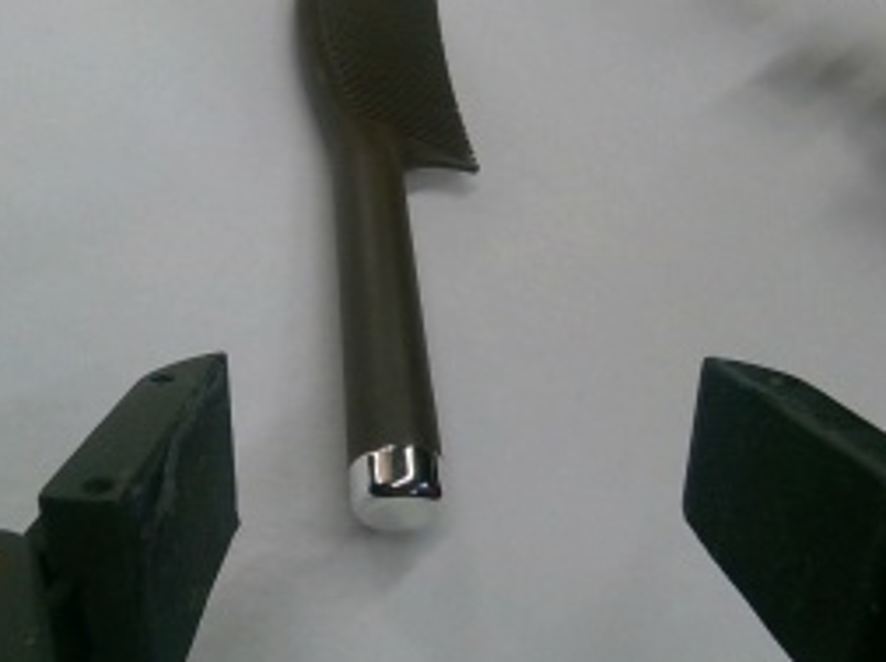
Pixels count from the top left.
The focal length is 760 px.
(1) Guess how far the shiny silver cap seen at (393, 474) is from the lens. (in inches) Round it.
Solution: 6 in
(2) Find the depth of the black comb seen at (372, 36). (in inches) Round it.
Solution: 9 in
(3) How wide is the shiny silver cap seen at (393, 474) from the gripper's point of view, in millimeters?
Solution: 17 mm
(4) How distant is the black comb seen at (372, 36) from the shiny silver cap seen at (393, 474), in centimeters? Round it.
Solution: 16 cm
